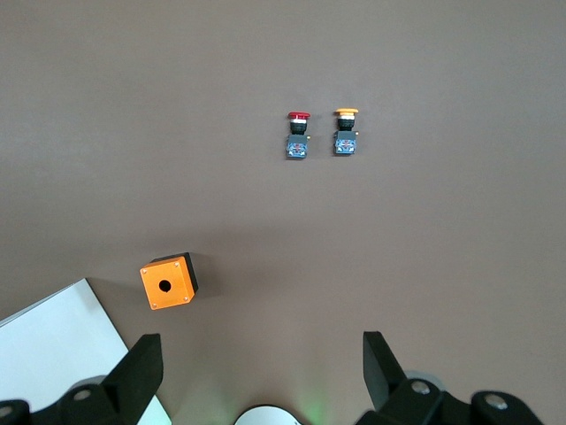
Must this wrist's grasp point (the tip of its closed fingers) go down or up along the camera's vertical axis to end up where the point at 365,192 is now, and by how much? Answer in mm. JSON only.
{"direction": "up", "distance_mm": 99}

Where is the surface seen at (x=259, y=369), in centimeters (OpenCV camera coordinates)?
(-5.2, 31.5, 69.0)

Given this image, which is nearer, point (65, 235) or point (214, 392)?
point (65, 235)

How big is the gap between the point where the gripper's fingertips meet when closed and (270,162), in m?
0.486

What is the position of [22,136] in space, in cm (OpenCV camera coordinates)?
(-48.1, -14.1, 62.0)

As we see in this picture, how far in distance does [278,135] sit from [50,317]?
18.71 inches

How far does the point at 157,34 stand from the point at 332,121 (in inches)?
13.44

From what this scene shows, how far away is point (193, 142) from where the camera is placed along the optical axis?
62.1 centimetres

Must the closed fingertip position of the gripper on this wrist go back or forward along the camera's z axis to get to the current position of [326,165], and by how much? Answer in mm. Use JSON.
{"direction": "forward", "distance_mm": 460}

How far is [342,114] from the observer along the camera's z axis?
0.585 meters

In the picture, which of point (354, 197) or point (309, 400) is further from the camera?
point (309, 400)

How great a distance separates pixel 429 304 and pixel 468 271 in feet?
0.318

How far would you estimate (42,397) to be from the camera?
461 mm

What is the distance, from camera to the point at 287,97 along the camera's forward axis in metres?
0.605

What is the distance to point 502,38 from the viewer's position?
587 millimetres

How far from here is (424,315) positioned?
2.192 feet

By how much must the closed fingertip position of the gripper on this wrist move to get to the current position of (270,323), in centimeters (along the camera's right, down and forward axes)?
(-1.8, 15.6, 51.0)

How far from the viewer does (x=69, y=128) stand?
0.618 metres

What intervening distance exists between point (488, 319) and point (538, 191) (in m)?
0.261

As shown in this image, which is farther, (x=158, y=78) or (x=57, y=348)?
(x=158, y=78)

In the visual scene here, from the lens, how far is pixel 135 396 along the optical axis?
0.124 meters

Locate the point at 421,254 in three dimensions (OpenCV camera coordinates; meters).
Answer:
(0.259, 0.077, 0.649)

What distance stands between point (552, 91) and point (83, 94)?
83.5 centimetres

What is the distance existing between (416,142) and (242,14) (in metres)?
0.379

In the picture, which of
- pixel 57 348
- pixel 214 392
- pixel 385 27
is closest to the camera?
pixel 57 348

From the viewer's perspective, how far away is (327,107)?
0.607 m

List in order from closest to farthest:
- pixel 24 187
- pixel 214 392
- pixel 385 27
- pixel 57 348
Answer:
1. pixel 57 348
2. pixel 385 27
3. pixel 24 187
4. pixel 214 392
